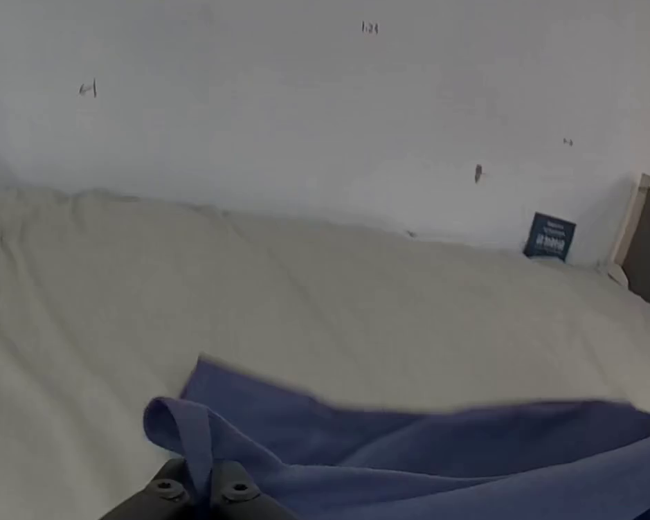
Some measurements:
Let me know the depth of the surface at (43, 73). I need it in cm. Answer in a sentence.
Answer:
It's about 72.2 cm away.
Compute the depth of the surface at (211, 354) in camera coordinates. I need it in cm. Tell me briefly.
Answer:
Looks like 39.1 cm.
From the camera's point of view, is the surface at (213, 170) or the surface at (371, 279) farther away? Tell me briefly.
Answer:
Farther: the surface at (213, 170)
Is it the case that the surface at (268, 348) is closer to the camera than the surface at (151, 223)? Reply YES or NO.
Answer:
YES
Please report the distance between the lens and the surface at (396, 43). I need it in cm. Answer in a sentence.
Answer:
It's roughly 82.7 cm from the lens.
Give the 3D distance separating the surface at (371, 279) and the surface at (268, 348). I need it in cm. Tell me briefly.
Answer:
Just about 28.0 cm.
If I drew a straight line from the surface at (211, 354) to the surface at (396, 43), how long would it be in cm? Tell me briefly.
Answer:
Somewhere around 79.4 cm.
